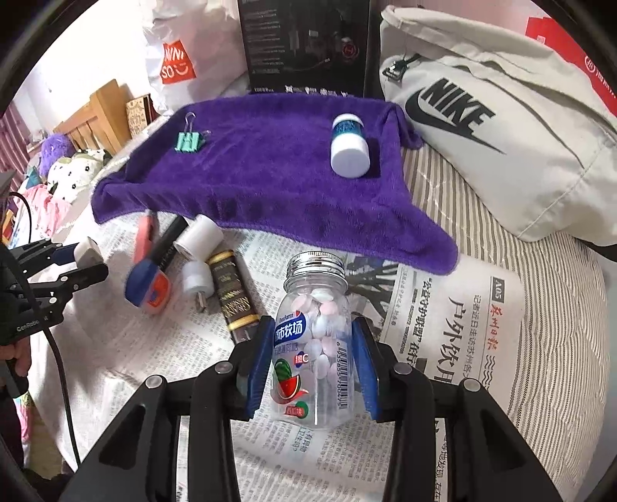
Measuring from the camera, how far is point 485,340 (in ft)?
0.430

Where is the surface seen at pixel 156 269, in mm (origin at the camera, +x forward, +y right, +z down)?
(146, -114, 5)

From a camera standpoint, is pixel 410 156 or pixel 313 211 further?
pixel 410 156

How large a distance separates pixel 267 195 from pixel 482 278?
0.175 metres

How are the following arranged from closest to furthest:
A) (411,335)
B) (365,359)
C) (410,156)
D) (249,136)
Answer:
(365,359) → (411,335) → (410,156) → (249,136)

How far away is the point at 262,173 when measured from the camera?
0.722 ft

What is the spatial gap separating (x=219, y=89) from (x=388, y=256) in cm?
40.7

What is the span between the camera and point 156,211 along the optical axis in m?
0.209

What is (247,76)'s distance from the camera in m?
0.324

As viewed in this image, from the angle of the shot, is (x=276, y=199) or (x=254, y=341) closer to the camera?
(x=254, y=341)

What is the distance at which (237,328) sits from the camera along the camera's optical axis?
14.0 centimetres

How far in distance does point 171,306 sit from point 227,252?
0.205ft

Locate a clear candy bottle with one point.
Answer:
(314, 340)

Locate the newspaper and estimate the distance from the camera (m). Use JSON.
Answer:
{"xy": [455, 321], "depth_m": 0.142}

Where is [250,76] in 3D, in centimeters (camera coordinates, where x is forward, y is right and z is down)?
(31.5, -11.2, -33.1)

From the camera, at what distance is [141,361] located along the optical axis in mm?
132

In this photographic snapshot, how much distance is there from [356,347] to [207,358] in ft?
0.334

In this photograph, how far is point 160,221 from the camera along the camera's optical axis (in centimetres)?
20.5

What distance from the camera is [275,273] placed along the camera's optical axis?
170mm

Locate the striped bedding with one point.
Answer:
[540, 270]
